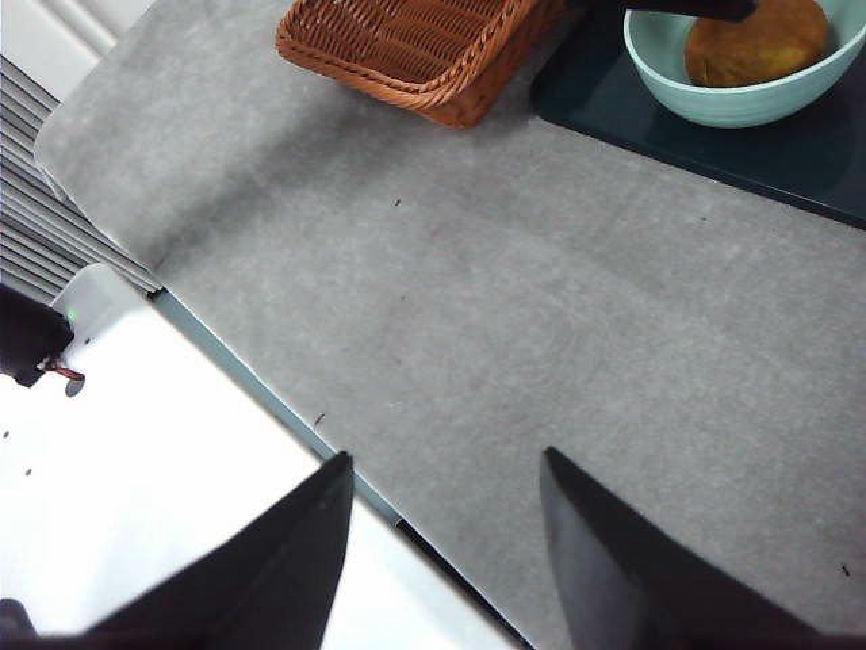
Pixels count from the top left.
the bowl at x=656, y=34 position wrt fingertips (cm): right: 12.0, then up: 9.9, then forward: 27.8
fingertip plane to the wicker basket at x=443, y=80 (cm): 29.1
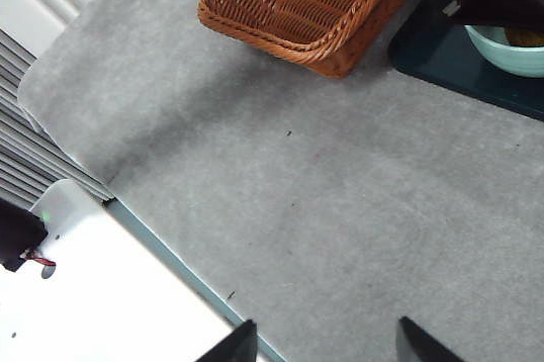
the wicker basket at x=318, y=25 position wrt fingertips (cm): left: 0.7, then up: 9.2, then forward: 39.4
